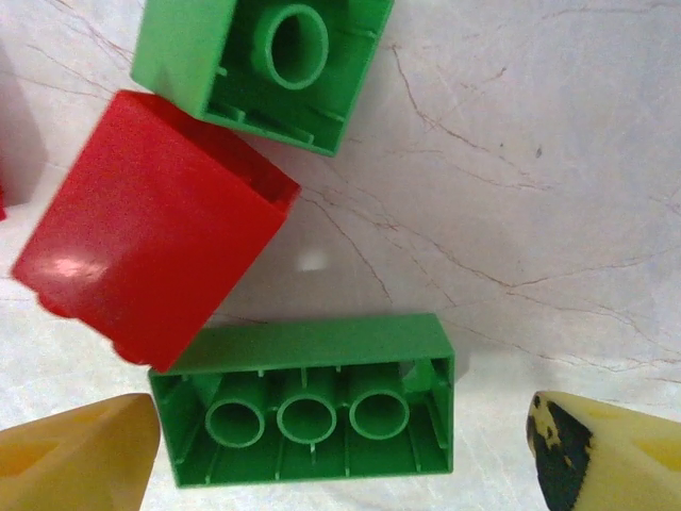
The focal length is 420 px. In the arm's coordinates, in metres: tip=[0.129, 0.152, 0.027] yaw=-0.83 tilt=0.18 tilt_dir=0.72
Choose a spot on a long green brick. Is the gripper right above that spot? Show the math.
Long green brick: pixel (309, 399)
Where the gripper would land: (342, 414)
Gap right in the image ≈ -0.008 m
Gap up in the image ≈ -0.001 m
Image right, in the arm's axes = (cos(yaw), sin(yaw)) = (cos(-0.83), sin(-0.83)) = (0.675, -0.738)
Image up, in the arm's axes = (-sin(yaw), cos(yaw)) = (0.738, 0.675)
Move = gap right * image right + gap up * image up = -0.008 * (0.675, -0.738) + (-0.001) * (0.738, 0.675) = (-0.006, 0.005) m
Goal = tip + move = (0.129, 0.152) + (-0.006, 0.005) = (0.123, 0.157) m
Distance to move = sqrt((-0.006)^2 + 0.005^2) = 0.008 m
Lined up (within 0.02 m)? 0.008 < 0.02, so yes
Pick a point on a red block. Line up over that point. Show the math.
Red block: pixel (154, 224)
Where the gripper would land: (342, 414)
Gap right in the image ≈ -0.030 m
Gap up in the image ≈ 0.045 m
Image right, in the arm's axes = (cos(yaw), sin(yaw)) = (cos(-0.83), sin(-0.83)) = (0.675, -0.738)
Image up, in the arm's axes = (-sin(yaw), cos(yaw)) = (0.738, 0.675)
Move = gap right * image right + gap up * image up = -0.030 * (0.675, -0.738) + 0.045 * (0.738, 0.675) = (0.013, 0.053) m
Goal = tip + move = (0.129, 0.152) + (0.013, 0.053) = (0.142, 0.205) m
Distance to move = sqrt(0.013^2 + 0.053^2) = 0.055 m
Lined up already (within 0.02 m)? 0.055 >= 0.02, so no
